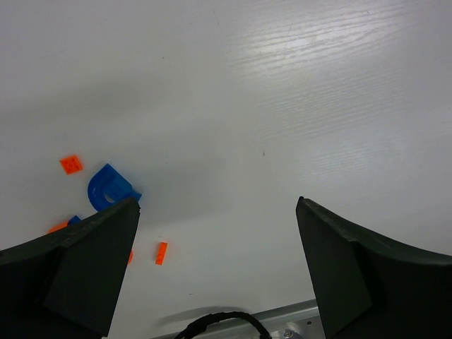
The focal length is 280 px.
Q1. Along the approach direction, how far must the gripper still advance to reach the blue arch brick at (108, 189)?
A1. 8.0 cm

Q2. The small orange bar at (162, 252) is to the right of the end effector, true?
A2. no

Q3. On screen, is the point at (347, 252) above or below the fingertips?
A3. below

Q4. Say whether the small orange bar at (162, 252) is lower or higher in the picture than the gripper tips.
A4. lower

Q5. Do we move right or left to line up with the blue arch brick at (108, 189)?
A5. left

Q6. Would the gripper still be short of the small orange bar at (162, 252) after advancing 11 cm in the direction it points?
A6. no

